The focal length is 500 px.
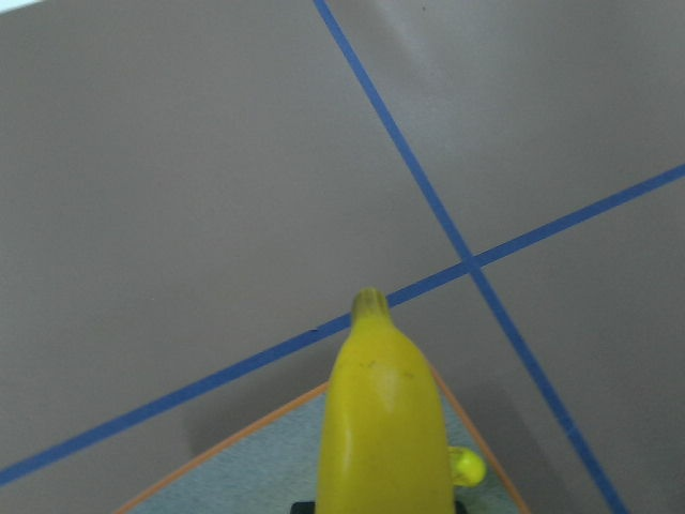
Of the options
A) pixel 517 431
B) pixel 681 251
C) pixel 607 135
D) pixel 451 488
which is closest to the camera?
pixel 451 488

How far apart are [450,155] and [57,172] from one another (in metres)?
0.344

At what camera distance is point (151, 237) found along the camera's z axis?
0.411m

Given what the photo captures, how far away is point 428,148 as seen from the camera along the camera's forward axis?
0.426m

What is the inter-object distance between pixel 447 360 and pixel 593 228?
0.520ft

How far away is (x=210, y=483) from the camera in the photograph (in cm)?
29.0

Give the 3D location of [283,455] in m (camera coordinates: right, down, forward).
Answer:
(-0.035, 0.116, 0.293)

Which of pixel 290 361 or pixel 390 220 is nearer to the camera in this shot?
pixel 290 361

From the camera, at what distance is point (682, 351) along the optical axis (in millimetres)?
356

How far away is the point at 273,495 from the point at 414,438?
0.178 m

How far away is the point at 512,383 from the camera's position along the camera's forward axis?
35.5 centimetres

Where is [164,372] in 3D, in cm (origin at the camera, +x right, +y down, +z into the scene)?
(-13.3, 8.5, 37.2)

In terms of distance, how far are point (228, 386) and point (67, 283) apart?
0.160m

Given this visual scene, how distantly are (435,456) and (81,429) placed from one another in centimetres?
31.6

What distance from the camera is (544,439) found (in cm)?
34.1

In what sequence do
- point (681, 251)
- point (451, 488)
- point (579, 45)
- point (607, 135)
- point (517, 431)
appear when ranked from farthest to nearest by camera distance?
point (579, 45) > point (607, 135) > point (681, 251) > point (517, 431) > point (451, 488)

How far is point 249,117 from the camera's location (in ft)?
1.468

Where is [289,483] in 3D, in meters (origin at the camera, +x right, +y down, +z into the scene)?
(-0.031, 0.130, 0.287)

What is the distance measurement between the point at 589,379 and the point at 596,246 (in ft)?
0.340

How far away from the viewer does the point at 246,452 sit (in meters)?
0.297

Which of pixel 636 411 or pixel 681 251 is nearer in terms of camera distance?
pixel 636 411

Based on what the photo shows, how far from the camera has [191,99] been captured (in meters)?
0.458

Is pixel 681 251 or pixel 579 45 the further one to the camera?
pixel 579 45
